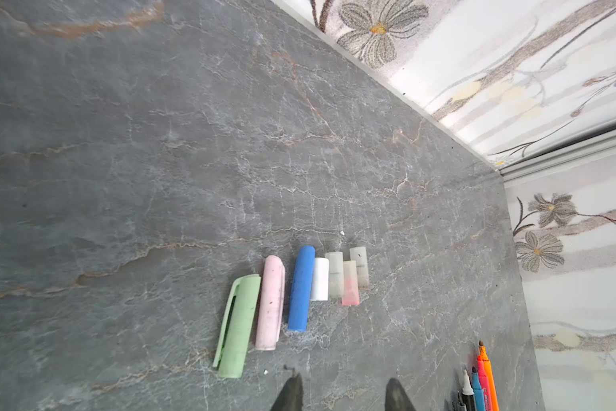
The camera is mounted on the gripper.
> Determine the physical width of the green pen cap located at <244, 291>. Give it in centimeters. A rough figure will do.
2
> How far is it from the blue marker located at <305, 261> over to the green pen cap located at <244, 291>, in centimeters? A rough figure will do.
5
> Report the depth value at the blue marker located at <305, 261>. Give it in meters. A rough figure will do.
0.20
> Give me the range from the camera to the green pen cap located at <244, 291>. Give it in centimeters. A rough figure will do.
17
